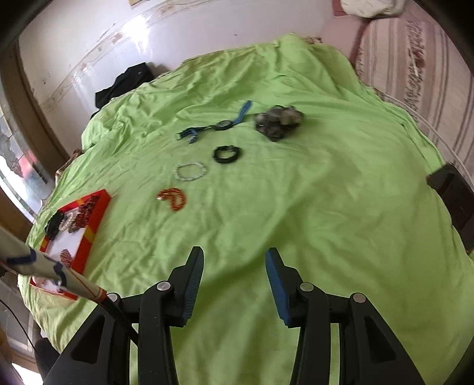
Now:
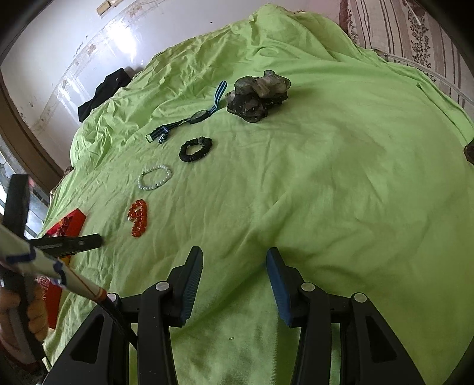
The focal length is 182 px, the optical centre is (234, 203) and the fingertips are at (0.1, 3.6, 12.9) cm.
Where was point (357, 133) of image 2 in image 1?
[345, 160]
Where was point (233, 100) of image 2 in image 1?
[261, 122]
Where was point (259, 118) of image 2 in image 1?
[278, 139]
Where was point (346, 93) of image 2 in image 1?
[342, 128]
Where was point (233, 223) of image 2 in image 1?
[264, 211]
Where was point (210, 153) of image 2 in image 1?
[240, 159]
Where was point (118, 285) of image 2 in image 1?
[167, 252]
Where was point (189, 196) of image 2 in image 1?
[227, 189]
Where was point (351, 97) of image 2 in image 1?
[345, 132]
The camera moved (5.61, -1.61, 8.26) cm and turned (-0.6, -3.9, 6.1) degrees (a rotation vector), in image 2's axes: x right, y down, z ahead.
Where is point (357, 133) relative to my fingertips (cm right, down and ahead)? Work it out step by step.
Match in image 1: (345, 160)
Lens distortion: too large to triangulate
Estimated depth ≈ 14.5 cm
Right of the camera ≈ 12.7 cm
Down from the camera ≈ -7.2 cm
From the fingertips = (right, down, depth) - fingertips = (12.7, -7.2, 14.5) - (0.1, 3.6, 12.9) = (12.6, -10.8, 1.6) cm
Between the fingers? no
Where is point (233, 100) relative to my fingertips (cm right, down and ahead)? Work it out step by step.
Match in image 1: (261, 122)
Lens distortion: large, but it mostly cancels out here
With the camera's turn undone = (261, 122) rotated by (0.6, 3.9, -6.1) degrees = (265, 116)
Disparity in x = 265 - 233 = 32 px
Pixels from centre = 265 - 234 = 31 px
Depth = (focal length · move right - pixels from centre · move ahead) / disparity = (182 · 5.61 - 31 · 8.26) / 32 = (1021.02 - 256.06) / 32 = 764.96 / 32 = 23.9 cm
Right of the camera ≈ -0.1 cm
Down from the camera ≈ -15.3 cm
From the fingertips = (right, down, depth) - fingertips = (-0.1, -15.3, 23.9) - (0.1, 3.6, 12.9) = (-0.2, -18.9, 11.0) cm
Between the fingers? no
